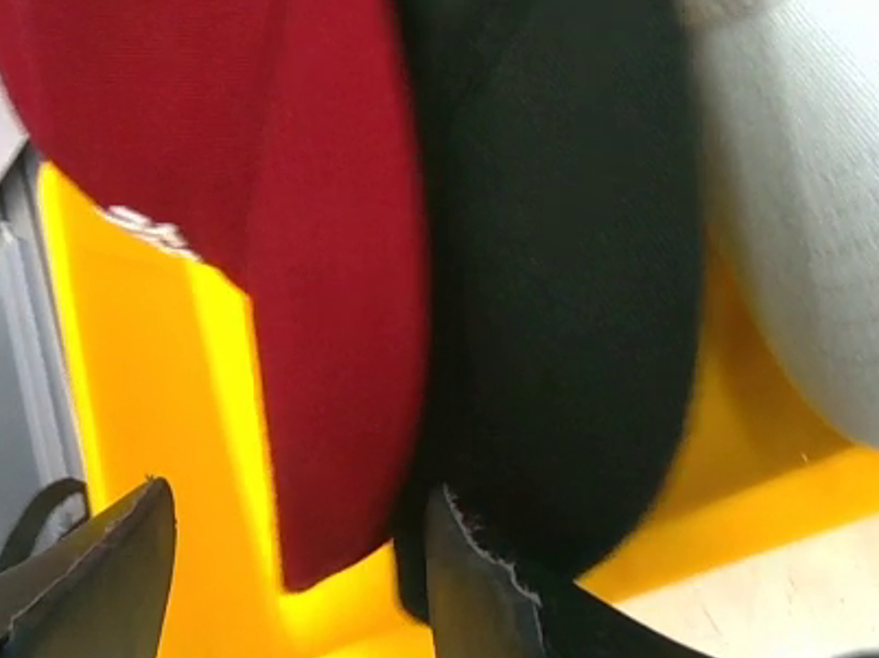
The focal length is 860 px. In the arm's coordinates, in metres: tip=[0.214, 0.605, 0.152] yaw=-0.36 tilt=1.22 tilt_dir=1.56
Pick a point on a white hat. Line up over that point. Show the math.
White hat: pixel (860, 3)
Spot straight below the gripper: (315, 507)
Offset right in the image ≈ 0.088 m
Offset up in the image ≈ 0.066 m
Image right, in the arm's axes = (cos(yaw), sin(yaw)) = (cos(-0.36), sin(-0.36)) = (0.936, -0.352)
Image up, in the arm's axes = (-sin(yaw), cos(yaw)) = (0.352, 0.936)
Move = offset right × image right + offset up × image up = 0.088 × (0.936, -0.352) + 0.066 × (0.352, 0.936) = (0.106, 0.031) m
Goal = tip + move = (0.214, 0.605) + (0.106, 0.031) = (0.320, 0.636) m
Length of the move = √(0.106² + 0.031²) = 0.110 m
Already lined up (within 0.02 m)? 0.110 ≥ 0.02, so no
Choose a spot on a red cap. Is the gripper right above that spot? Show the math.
Red cap: pixel (193, 38)
Spot straight below the gripper: (315, 507)
Offset right in the image ≈ -0.008 m
Offset up in the image ≈ 0.084 m
Image right, in the arm's axes = (cos(yaw), sin(yaw)) = (cos(-0.36), sin(-0.36)) = (0.936, -0.352)
Image up, in the arm's axes = (-sin(yaw), cos(yaw)) = (0.352, 0.936)
Move = offset right × image right + offset up × image up = -0.008 × (0.936, -0.352) + 0.084 × (0.352, 0.936) = (0.022, 0.081) m
Goal = tip + move = (0.214, 0.605) + (0.022, 0.081) = (0.236, 0.686) m
Length of the move = √(0.022² + 0.081²) = 0.084 m
Lined up (within 0.02 m)? 0.084 ≥ 0.02, so no
